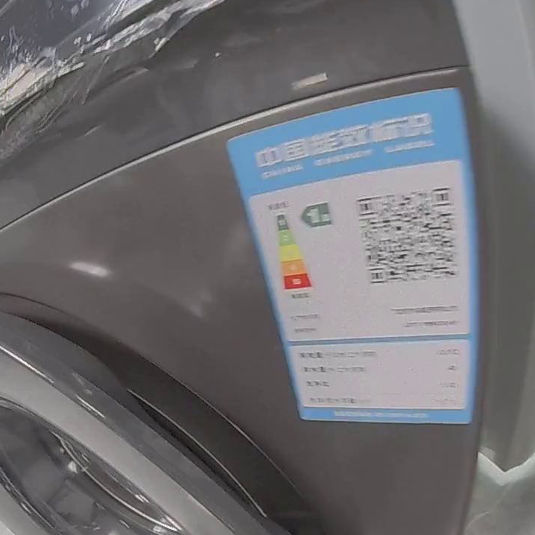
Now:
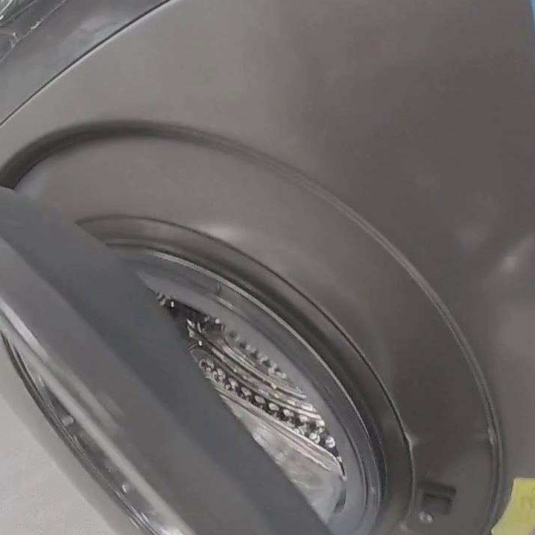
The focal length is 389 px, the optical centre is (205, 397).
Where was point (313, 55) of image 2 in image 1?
[115, 266]
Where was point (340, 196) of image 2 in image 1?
[155, 357]
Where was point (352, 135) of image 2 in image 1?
[152, 320]
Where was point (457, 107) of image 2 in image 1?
[212, 302]
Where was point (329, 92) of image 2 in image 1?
[131, 291]
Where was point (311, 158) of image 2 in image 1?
[131, 332]
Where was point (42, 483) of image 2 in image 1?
out of view
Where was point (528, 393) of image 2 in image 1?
[324, 487]
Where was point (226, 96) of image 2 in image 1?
[70, 287]
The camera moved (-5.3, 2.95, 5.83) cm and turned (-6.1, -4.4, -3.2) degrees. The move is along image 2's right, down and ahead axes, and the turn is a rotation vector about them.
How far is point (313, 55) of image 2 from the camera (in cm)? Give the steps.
Same point in image 1: (115, 266)
Lens distortion: too large to triangulate
Estimated depth ≈ 8.8 cm
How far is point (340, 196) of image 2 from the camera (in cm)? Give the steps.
Same point in image 1: (155, 357)
Lens distortion: too large to triangulate
Estimated depth ≈ 11.8 cm
